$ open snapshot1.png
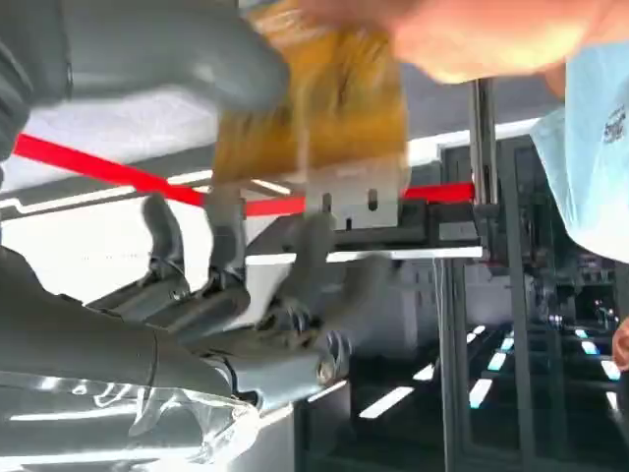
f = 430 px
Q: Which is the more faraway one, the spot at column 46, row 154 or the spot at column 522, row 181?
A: spot at column 522, row 181
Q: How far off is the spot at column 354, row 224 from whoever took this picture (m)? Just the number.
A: 0.92
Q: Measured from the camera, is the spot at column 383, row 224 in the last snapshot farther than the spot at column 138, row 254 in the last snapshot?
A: nope
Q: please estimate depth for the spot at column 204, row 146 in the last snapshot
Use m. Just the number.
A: 3.23
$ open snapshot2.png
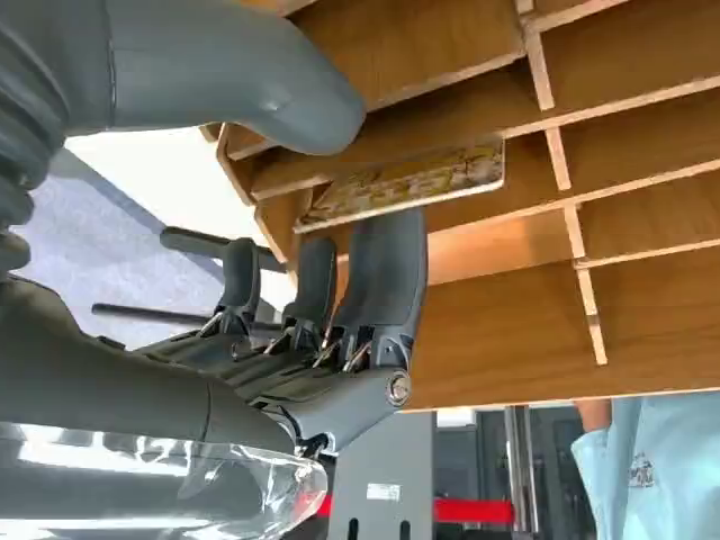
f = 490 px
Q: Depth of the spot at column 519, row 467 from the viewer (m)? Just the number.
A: 1.22
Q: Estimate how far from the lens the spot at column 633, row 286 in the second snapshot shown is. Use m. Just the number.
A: 0.20
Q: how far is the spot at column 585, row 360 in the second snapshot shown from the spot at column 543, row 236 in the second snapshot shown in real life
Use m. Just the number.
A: 0.05
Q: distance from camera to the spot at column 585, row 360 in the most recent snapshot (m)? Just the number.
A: 0.20
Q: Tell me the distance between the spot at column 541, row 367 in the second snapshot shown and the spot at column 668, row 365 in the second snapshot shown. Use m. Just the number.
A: 0.05
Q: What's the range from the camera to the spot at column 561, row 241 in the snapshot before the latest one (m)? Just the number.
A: 3.25
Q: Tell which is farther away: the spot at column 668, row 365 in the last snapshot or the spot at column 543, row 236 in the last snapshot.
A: spot at column 543, row 236 in the last snapshot
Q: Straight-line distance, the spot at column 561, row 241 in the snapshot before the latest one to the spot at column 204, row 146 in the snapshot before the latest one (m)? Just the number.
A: 2.77
